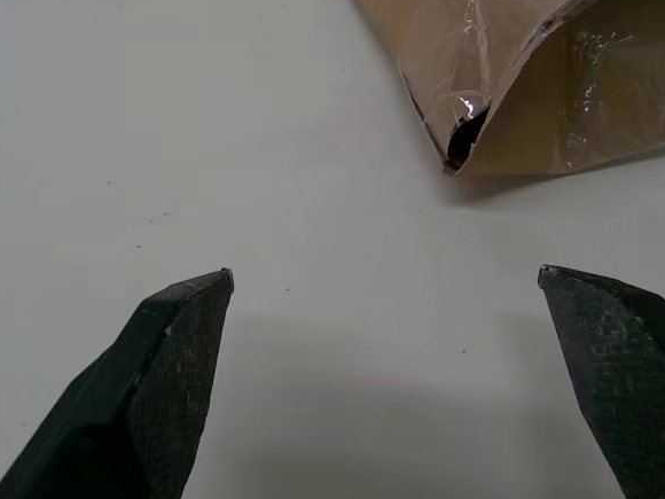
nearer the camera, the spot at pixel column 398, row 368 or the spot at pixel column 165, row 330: The spot at pixel column 165, row 330
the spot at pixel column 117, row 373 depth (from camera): 63 millimeters
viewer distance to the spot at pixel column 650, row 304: 72 millimeters
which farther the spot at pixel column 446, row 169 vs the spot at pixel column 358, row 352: The spot at pixel column 446, row 169
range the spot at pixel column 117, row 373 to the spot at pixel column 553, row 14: 119 millimeters
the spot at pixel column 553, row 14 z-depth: 106 millimeters
